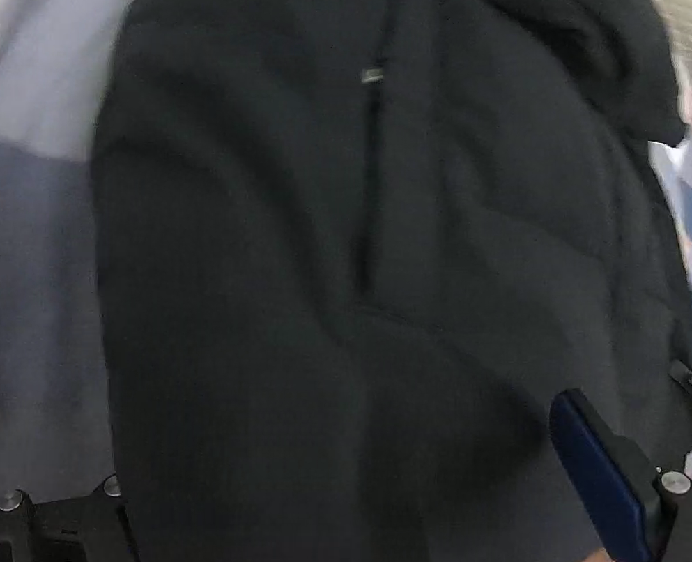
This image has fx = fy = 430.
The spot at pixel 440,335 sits 0.12 metres from the camera.
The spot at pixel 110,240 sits 0.08 metres from the camera.
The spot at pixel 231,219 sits 0.08 metres from the camera.
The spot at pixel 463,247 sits 0.13 metres from the camera.
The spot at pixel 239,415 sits 0.07 metres from the camera.
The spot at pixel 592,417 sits 0.09 metres from the camera.
